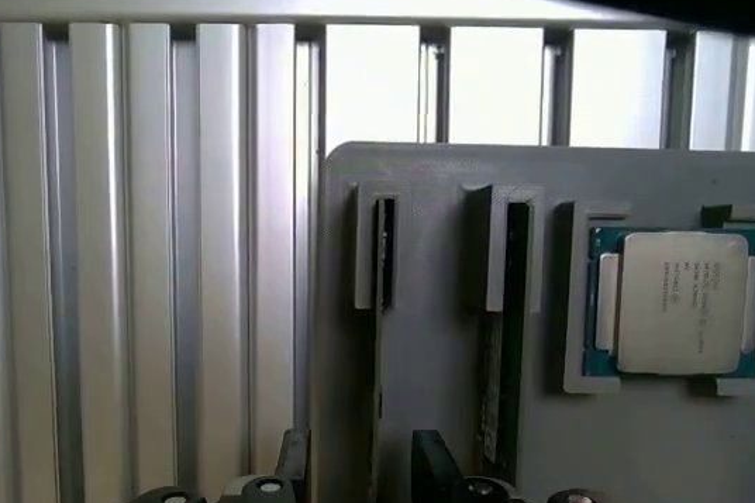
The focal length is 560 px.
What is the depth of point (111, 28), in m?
0.17
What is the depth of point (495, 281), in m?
0.15
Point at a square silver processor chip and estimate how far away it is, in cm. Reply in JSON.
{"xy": [682, 290], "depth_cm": 16.2}
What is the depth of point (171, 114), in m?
0.18
